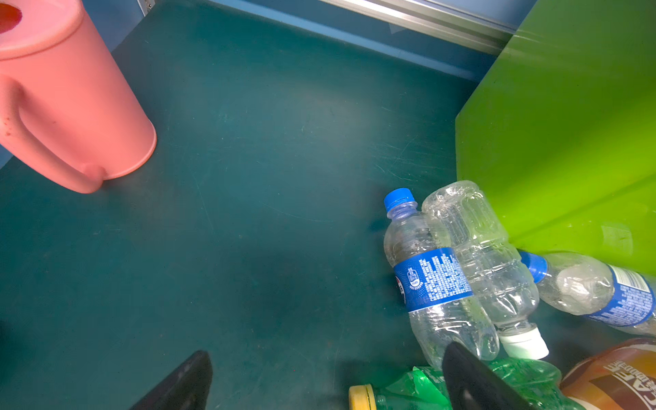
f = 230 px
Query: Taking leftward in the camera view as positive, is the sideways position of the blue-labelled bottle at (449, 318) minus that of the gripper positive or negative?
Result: negative
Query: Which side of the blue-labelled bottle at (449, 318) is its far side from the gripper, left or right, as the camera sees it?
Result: right
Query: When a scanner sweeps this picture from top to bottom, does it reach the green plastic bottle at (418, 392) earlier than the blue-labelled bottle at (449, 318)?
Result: no
